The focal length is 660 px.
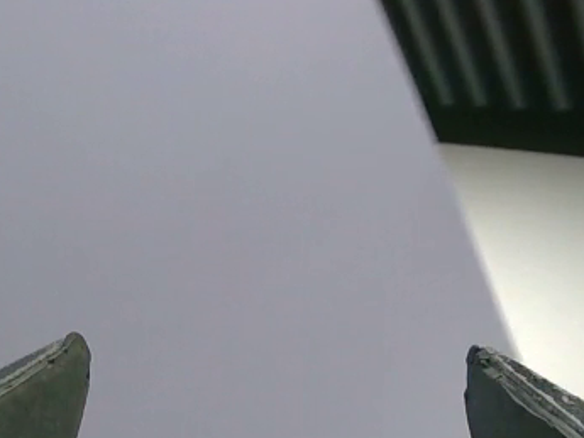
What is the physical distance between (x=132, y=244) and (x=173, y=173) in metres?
0.093

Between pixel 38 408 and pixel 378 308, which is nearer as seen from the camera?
pixel 38 408

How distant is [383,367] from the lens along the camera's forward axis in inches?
39.36

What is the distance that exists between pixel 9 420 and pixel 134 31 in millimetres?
660

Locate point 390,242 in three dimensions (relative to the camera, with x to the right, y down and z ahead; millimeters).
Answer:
(142, 35, 957)

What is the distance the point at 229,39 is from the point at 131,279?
296 millimetres

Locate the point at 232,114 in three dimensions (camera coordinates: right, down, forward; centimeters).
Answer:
(-6.9, -12.1, 79.1)

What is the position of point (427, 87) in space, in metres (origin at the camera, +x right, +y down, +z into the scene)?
(0.397, -0.383, 1.973)

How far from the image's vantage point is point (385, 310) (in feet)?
3.213

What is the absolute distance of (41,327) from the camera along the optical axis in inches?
28.13

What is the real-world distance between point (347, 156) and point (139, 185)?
0.939ft

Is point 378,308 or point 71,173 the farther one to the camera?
point 378,308

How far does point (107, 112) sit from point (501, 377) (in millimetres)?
653

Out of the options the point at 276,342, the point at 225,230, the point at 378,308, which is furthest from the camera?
the point at 378,308

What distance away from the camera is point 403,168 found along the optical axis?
94.4cm

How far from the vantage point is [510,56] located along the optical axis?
1.686 m

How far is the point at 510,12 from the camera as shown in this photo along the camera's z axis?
5.253 ft

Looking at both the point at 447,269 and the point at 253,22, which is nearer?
the point at 253,22

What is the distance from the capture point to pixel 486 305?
1098 millimetres

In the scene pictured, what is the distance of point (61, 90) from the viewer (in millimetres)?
686

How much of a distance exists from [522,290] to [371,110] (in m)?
0.763

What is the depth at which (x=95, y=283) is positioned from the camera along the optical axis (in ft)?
2.423

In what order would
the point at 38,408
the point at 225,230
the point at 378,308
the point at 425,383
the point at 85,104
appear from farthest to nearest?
the point at 425,383 → the point at 378,308 → the point at 225,230 → the point at 85,104 → the point at 38,408
